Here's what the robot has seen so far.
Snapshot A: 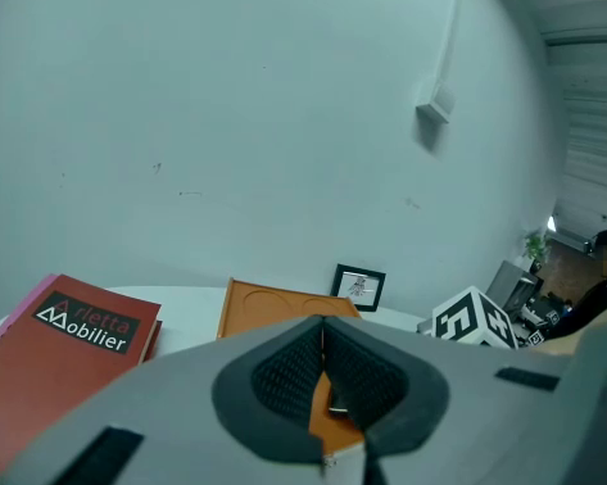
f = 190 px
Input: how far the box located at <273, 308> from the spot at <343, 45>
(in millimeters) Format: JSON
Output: {"value_mm": 528}
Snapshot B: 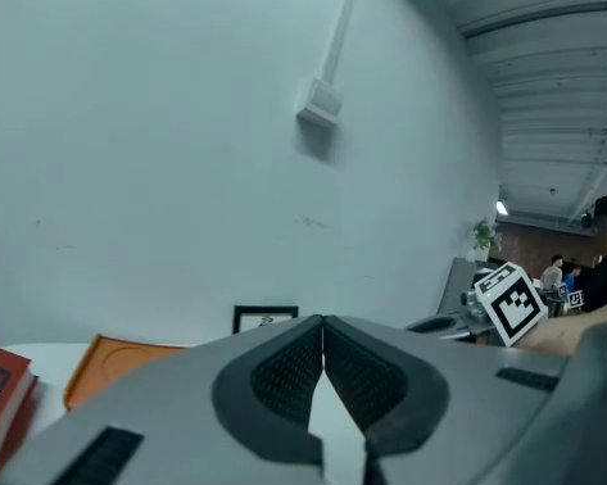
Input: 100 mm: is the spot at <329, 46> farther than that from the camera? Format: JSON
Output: {"value": true}
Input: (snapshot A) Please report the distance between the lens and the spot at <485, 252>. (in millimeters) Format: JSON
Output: {"value_mm": 691}
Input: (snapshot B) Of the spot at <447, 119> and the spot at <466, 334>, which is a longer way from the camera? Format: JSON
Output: {"value": "spot at <447, 119>"}
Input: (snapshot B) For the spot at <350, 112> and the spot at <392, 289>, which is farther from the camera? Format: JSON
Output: {"value": "spot at <392, 289>"}
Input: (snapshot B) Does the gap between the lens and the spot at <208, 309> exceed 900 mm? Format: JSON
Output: {"value": false}
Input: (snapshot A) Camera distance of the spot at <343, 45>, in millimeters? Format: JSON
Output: {"value_mm": 274}
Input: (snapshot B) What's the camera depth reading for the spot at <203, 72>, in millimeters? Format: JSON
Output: {"value_mm": 270}
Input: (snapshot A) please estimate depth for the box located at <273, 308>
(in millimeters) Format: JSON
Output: {"value_mm": 320}
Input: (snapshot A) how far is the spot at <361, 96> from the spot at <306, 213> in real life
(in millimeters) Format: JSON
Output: {"value_mm": 280}
